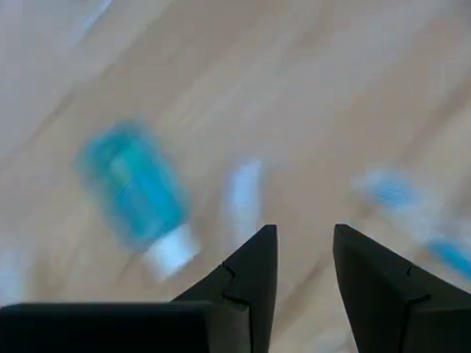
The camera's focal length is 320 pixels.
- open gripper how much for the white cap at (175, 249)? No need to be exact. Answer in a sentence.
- Measured across, the white cap at (175, 249) comes to 2 cm.
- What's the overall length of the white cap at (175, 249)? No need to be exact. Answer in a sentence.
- In real life, the white cap at (175, 249) is about 3 cm long.
